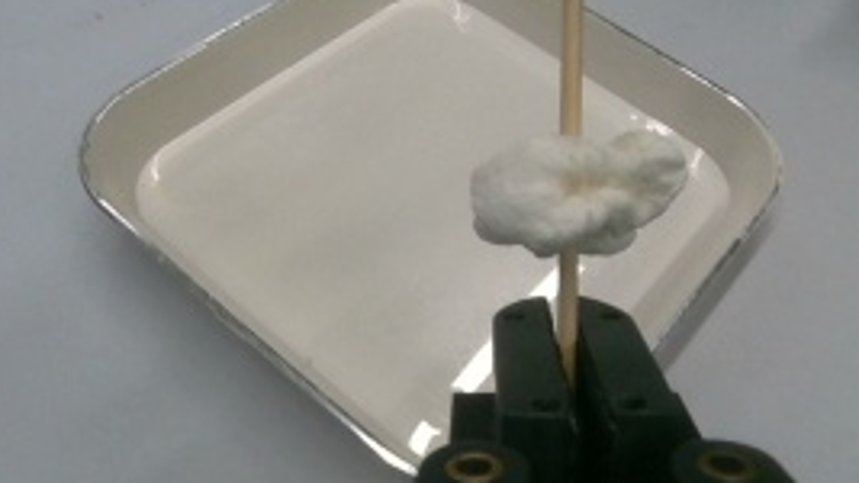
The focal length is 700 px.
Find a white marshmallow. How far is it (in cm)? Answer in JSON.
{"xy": [571, 191], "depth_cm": 7.8}
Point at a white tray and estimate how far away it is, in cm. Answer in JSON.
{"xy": [281, 159], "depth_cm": 20.1}
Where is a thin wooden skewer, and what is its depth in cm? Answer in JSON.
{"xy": [571, 355], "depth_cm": 8.9}
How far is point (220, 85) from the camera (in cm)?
20.4
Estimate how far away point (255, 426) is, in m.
0.162
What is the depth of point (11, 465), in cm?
15.2
